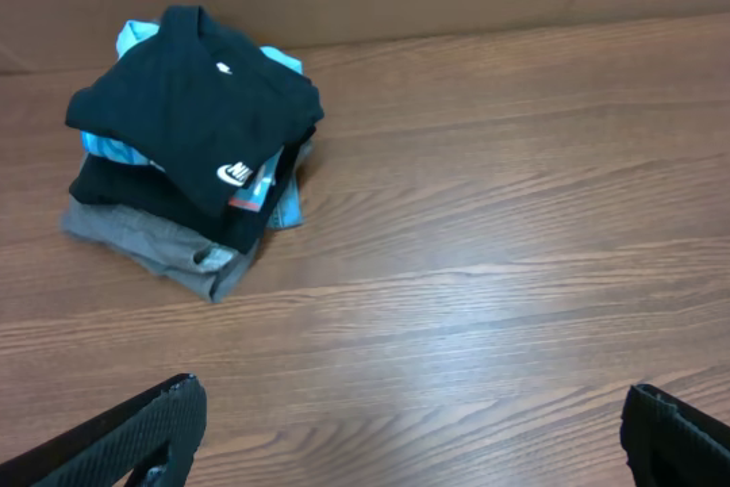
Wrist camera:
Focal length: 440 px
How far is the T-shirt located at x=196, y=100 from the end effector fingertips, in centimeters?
40.6 centimeters

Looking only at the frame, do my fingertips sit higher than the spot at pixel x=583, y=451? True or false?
True

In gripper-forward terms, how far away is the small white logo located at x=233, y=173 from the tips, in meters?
0.329 meters

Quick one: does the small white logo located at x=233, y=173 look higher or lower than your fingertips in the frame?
Higher

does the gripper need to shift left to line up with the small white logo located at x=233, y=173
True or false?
True

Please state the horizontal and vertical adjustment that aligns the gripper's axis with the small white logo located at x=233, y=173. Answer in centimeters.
17.4 centimeters left; 5.0 centimeters down

